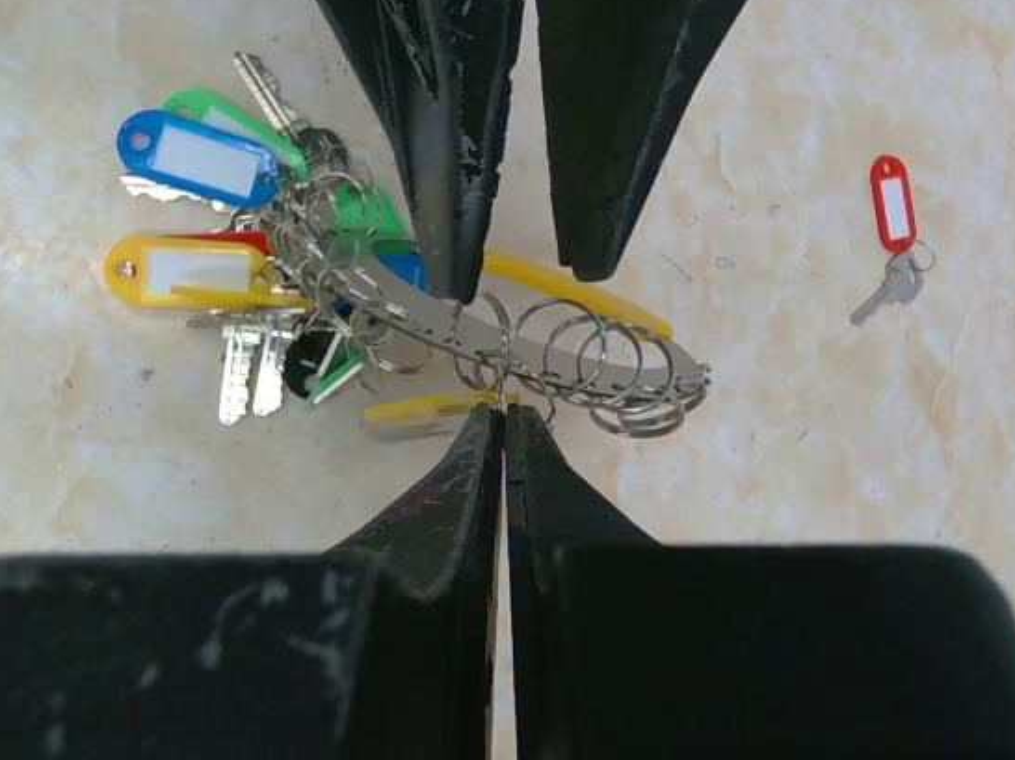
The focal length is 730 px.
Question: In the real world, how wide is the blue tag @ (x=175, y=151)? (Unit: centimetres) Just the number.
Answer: 2.1

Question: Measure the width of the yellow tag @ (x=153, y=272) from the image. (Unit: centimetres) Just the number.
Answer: 2.2

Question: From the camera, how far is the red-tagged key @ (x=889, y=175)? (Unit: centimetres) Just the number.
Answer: 35.7

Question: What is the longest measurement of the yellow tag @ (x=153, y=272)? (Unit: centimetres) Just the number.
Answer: 5.0

